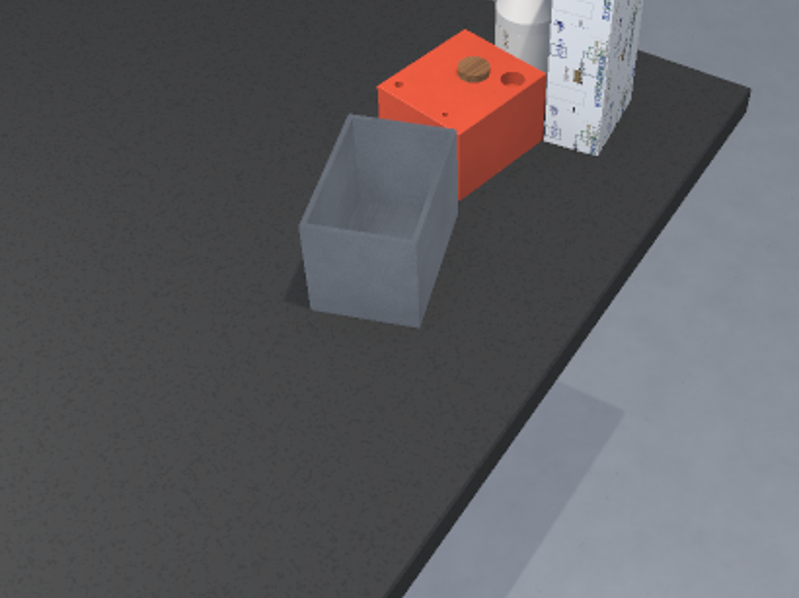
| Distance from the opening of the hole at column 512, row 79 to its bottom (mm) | 13 |
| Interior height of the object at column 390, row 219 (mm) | 84 |
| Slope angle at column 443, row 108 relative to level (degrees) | 0 |
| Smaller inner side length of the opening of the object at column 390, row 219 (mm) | 78 |
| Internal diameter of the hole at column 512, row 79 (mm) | 21 |
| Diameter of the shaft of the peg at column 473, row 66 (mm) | 27 |
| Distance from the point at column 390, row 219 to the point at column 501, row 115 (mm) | 124 |
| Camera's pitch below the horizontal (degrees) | 47 |
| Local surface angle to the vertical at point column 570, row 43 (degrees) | 0 |
